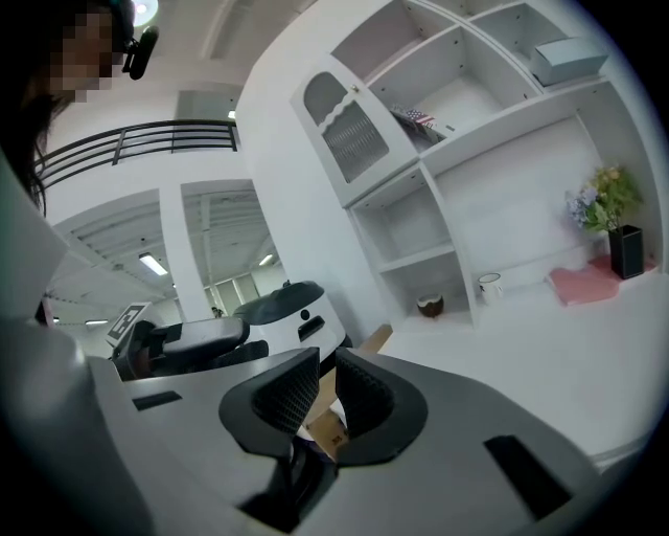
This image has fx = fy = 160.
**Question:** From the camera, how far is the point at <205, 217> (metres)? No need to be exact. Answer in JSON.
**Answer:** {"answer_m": 1.89}

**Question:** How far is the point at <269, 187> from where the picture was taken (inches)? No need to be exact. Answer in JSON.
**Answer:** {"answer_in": 55}

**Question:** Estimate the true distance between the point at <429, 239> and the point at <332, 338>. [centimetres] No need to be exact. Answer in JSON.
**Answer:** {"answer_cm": 71}

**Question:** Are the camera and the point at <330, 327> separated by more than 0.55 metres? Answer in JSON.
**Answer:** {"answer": true}

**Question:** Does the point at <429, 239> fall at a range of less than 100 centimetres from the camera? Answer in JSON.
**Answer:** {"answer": true}

